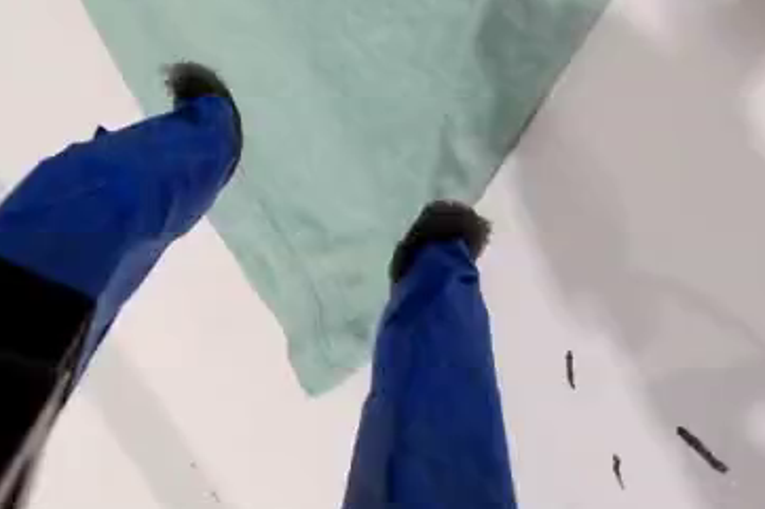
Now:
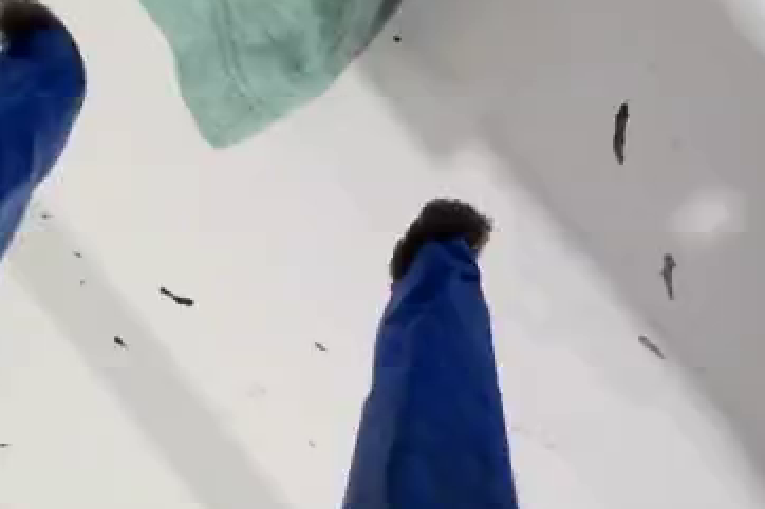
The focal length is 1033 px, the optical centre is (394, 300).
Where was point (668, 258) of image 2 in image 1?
[615, 457]
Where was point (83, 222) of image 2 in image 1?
[221, 468]
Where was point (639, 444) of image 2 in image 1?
out of view
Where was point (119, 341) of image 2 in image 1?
out of view
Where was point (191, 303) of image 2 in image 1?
out of view
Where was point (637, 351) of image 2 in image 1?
out of view
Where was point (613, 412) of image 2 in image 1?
out of view
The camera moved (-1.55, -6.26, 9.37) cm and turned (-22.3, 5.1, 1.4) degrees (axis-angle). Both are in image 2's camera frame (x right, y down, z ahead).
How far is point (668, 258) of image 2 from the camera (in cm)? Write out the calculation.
In image 1: (615, 457)
Lens distortion: small
Corrected for the turn = (615, 457) rotated by (22.3, -5.1, -1.4) degrees = (521, 45)
Disparity in y = 45 - 258 = -213 px
Pixels from centre = 45 - 300 = -255 px
Depth = (focal length * move down - pixels from centre * move ahead) / disparity = (1033 * (-6.26) - (-255) * 9.37) / (-213) = (-6466.58 - (-2389.35)) / (-213) = -4077.23 / (-213) = 19.1 cm
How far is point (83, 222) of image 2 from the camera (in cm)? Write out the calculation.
In image 1: (221, 468)
Lens distortion: small
Corrected for the turn = (221, 468) rotated by (22.3, -5.1, -1.4) degrees = (120, 65)
Disparity in y = 65 - 222 = -157 px
Pixels from centre = 65 - 300 = -235 px
Depth = (focal length * move down - pixels from centre * move ahead) / disparity = (1033 * (-6.26) - (-235) * 9.37) / (-157) = (-6466.58 - (-2201.95)) / (-157) = -4264.63 / (-157) = 27.2 cm
